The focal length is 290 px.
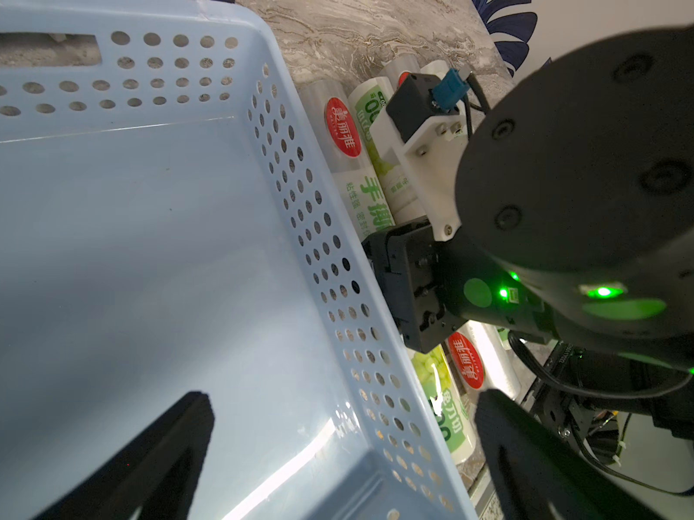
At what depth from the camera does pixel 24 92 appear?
0.491ft

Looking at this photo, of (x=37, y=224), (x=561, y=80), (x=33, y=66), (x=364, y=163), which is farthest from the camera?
(x=364, y=163)

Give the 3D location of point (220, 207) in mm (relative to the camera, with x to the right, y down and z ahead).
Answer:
(-96, -38, 220)

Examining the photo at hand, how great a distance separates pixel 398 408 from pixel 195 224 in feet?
0.60

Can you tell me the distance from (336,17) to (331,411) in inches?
15.32

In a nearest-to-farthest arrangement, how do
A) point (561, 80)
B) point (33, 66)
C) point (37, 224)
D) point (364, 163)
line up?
point (561, 80)
point (33, 66)
point (37, 224)
point (364, 163)

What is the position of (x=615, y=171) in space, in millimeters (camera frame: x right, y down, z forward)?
(57, -18, 61)

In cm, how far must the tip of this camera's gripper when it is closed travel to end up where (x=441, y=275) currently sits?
10.0

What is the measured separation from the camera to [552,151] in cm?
7.1

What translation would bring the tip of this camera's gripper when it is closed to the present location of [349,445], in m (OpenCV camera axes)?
(0.002, 0.086, 0.132)

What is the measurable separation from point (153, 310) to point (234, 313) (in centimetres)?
4.9

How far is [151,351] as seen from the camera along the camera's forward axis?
18.3cm

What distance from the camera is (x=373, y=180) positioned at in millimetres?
266

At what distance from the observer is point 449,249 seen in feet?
0.55

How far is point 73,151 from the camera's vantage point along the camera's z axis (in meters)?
0.18

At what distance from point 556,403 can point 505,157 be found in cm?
37.8

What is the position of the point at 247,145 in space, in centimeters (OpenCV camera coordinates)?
(-8.3, -9.0, 24.0)

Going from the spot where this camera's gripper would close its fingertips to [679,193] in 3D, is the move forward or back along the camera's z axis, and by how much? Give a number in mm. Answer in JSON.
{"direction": "back", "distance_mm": 43}

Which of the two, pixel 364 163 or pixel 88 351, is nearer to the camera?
pixel 88 351

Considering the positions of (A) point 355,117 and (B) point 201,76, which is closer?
(B) point 201,76

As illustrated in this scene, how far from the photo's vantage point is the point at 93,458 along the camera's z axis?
0.16 m

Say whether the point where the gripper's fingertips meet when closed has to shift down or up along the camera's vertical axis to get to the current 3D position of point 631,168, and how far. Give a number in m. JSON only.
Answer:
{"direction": "up", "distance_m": 0.064}

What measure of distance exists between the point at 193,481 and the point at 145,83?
0.21m

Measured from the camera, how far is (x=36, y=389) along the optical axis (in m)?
0.16

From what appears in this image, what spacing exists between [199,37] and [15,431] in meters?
0.22

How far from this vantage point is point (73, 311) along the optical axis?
169mm

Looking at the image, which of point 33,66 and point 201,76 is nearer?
point 33,66
